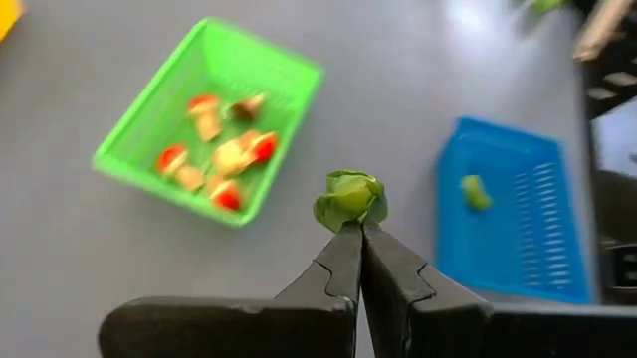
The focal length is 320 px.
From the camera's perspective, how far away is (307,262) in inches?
10.78

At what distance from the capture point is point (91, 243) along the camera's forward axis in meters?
0.241

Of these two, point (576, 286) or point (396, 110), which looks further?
point (396, 110)

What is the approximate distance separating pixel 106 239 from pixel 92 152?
0.249ft

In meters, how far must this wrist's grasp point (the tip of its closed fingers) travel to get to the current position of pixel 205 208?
0.139

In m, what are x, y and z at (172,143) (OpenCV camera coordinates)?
(-0.130, -0.034, 0.280)

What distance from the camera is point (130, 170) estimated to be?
0.213 m

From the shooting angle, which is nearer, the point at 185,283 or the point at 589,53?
the point at 185,283

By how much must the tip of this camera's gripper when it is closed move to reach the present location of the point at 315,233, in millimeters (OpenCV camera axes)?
(-16, 26, 175)

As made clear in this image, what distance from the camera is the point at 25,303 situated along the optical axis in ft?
0.721

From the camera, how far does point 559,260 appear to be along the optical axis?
276 mm

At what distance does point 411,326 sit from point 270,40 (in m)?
0.356

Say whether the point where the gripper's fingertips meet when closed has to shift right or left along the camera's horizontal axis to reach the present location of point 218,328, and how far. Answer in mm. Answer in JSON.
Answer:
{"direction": "left", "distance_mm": 22}

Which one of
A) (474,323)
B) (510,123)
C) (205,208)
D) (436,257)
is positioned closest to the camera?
(474,323)

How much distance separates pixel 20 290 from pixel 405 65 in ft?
1.343

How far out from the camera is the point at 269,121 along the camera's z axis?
31.0 cm

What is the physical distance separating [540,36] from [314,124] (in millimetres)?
389

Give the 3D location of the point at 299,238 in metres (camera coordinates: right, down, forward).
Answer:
(-0.020, 0.048, 0.279)

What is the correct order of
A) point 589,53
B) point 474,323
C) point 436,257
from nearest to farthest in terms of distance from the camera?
point 474,323 → point 436,257 → point 589,53

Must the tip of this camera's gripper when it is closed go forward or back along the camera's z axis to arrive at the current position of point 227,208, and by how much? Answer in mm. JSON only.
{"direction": "forward", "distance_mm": 147}

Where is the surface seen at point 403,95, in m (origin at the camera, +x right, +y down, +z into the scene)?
(0.093, -0.098, 0.365)

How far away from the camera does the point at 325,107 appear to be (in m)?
0.335

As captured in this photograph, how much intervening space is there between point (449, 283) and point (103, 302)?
10.06 inches

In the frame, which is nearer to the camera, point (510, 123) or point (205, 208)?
point (205, 208)

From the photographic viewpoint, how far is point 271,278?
262mm

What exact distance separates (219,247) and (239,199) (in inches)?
1.66

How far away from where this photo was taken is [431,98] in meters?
0.373
